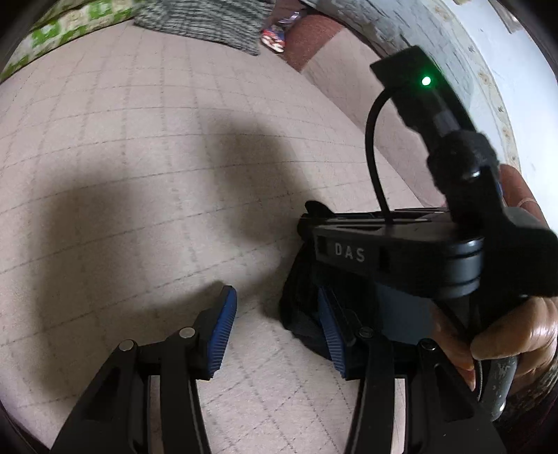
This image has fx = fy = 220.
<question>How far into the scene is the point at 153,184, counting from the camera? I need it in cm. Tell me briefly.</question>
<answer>In camera coordinates, the point at 153,184 has a depth of 12.3cm.</answer>
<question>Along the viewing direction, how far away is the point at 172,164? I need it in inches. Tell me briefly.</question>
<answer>The point at 172,164 appears at a camera distance of 5.4in.</answer>
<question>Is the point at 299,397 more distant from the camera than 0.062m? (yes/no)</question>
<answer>Yes.</answer>
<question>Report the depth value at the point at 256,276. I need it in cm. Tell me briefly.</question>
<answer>The point at 256,276 has a depth from the camera of 14.8cm.</answer>
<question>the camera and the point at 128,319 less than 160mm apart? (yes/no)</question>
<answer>Yes.</answer>
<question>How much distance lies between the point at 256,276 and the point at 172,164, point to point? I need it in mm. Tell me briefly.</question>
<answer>The direct distance between the point at 256,276 and the point at 172,164 works out to 102mm.</answer>
